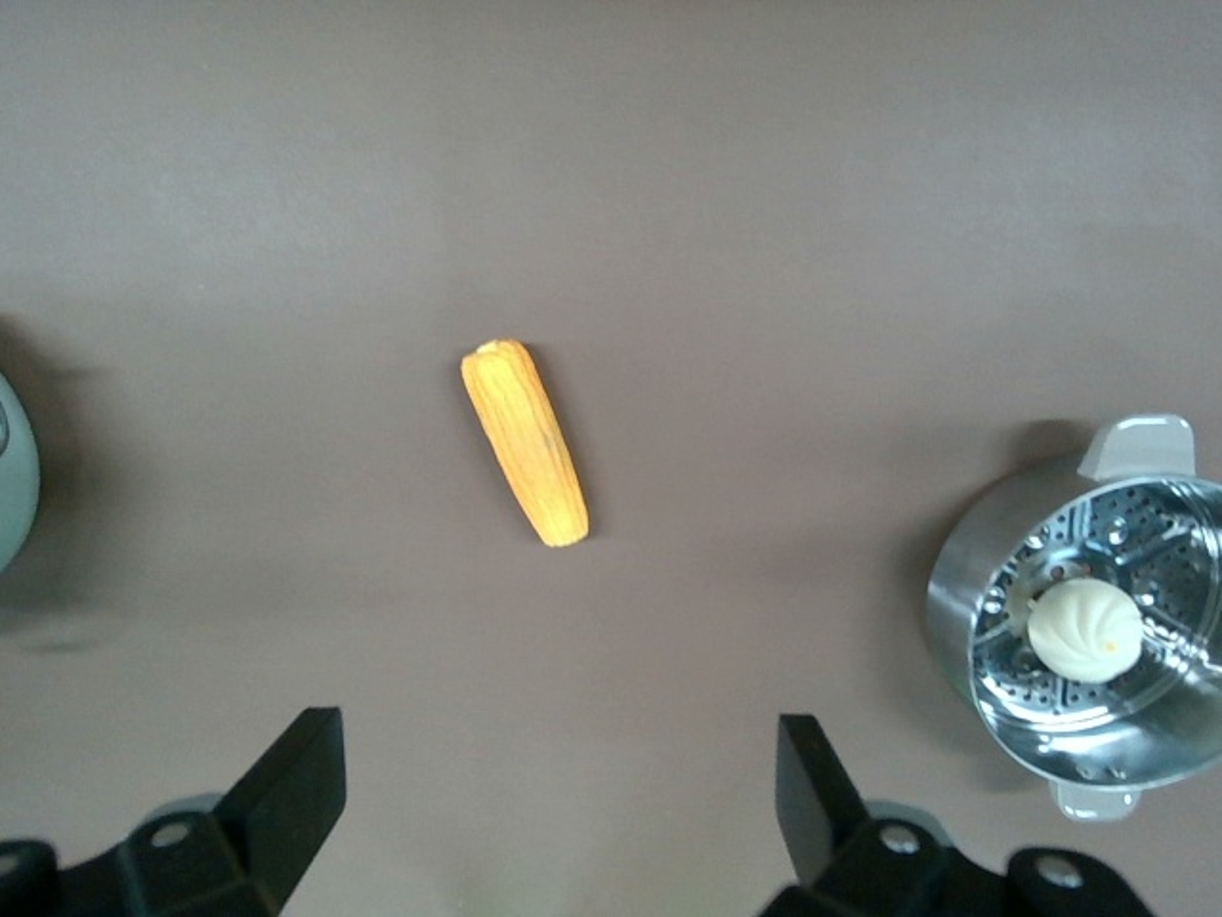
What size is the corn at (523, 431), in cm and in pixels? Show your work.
Real size ≈ 15.4 cm
Edges: (486, 345), (571, 543)
Apparent size = √((571 - 486)² + (543 - 345)²) = 215 px
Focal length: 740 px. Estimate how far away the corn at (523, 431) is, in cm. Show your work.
Depth = focal length × real size / apparent size = 740 × 15.4 / 215 = 53.0 cm
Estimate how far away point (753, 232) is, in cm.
52.3
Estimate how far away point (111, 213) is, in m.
0.522
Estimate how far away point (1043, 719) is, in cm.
60.4
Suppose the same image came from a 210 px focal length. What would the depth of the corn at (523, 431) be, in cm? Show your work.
Depth = focal length × real size / apparent size = 210 × 15.4 / 215 = 15.0 cm
